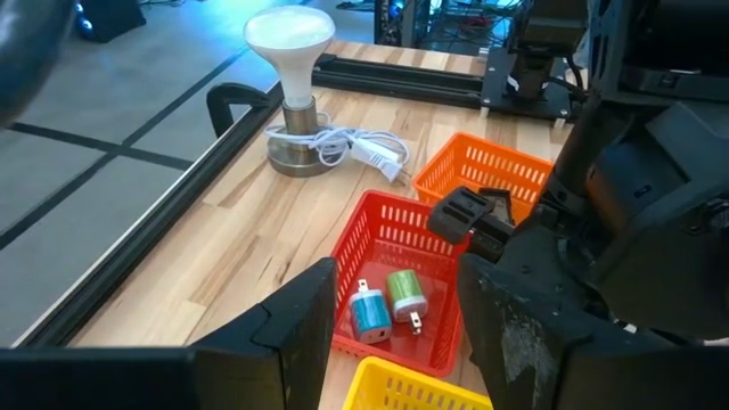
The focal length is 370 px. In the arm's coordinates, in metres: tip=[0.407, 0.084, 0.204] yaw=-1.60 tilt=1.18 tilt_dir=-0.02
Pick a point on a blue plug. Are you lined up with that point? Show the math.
Blue plug: pixel (369, 313)
Where the gripper would land if lowered vertically: below the image
Offset right in the image ≈ -0.013 m
Offset up in the image ≈ 0.095 m
Image right, in the arm's axes = (cos(yaw), sin(yaw)) = (cos(-1.60), sin(-1.60)) = (-0.029, -1.000)
Image up, in the arm's axes = (-sin(yaw), cos(yaw)) = (1.000, -0.029)
Move = offset right × image right + offset up × image up = -0.013 × (-0.029, -1.000) + 0.095 × (1.000, -0.029) = (0.095, 0.010) m
Goal = tip + move = (0.407, 0.084) + (0.095, 0.010) = (0.502, 0.094) m
Length of the move = √(0.095² + 0.010²) = 0.096 m
Lined up (within 0.02 m)? 0.096 ≥ 0.02, so no
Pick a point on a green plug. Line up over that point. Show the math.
Green plug: pixel (406, 293)
Where the gripper would land if lowered vertically: below the image
Offset right in the image ≈ 0.018 m
Offset up in the image ≈ 0.113 m
Image right, in the arm's axes = (cos(yaw), sin(yaw)) = (cos(-1.60), sin(-1.60)) = (-0.029, -1.000)
Image up, in the arm's axes = (-sin(yaw), cos(yaw)) = (1.000, -0.029)
Move = offset right × image right + offset up × image up = 0.018 × (-0.029, -1.000) + 0.113 × (1.000, -0.029) = (0.112, -0.021) m
Goal = tip + move = (0.407, 0.084) + (0.112, -0.021) = (0.519, 0.063) m
Length of the move = √(0.112² + (-0.021)²) = 0.114 m
Lined up before moving (within 0.02 m)? 0.114 ≥ 0.02, so no
